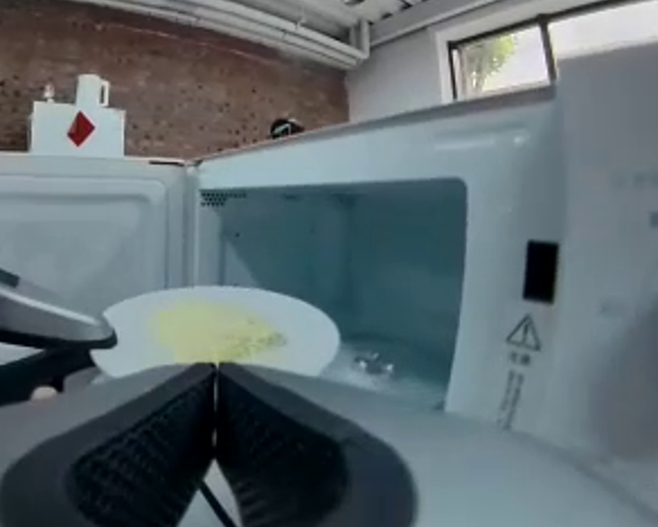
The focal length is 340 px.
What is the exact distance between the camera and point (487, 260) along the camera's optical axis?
0.450 ft

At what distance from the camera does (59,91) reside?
157.0 centimetres

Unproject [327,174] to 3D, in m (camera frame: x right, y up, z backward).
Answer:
(0.001, 0.050, -0.192)

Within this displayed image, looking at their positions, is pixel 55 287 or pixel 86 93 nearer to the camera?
pixel 55 287

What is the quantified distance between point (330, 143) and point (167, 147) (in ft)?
8.143

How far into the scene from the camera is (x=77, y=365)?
13.2 centimetres

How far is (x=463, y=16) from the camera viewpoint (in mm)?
2512

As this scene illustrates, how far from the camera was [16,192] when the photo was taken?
21.0 cm

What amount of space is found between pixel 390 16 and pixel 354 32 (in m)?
0.389

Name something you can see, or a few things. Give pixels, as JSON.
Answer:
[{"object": "plate", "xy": [217, 329]}]

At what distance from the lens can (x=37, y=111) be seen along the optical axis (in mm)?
1136

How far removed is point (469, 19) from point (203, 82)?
7.614ft

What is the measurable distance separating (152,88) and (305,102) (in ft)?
4.929

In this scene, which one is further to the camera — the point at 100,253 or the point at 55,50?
the point at 55,50

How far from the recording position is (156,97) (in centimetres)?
208.0

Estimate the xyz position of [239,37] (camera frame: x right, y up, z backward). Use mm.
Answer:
(-671, 1962, -2470)

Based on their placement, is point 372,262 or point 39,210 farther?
point 372,262

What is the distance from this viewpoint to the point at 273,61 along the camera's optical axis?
9.010 feet
